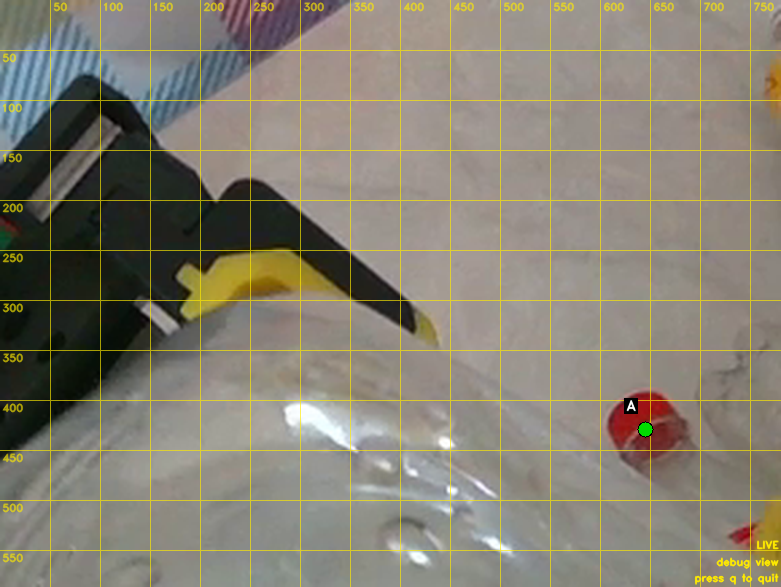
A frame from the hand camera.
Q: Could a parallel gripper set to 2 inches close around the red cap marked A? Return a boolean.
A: true
